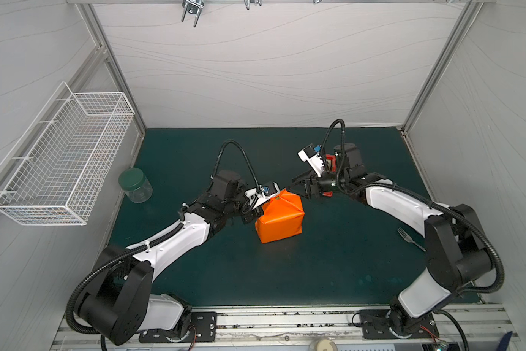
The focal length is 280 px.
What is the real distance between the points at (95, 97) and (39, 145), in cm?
19.5
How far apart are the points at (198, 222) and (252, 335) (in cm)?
38.3
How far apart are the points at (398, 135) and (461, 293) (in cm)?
83.9
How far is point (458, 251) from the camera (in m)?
0.47
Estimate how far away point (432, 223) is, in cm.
48.1
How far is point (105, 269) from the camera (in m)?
0.42
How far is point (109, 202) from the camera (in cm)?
104.6
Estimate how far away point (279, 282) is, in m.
0.83
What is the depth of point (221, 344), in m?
0.73
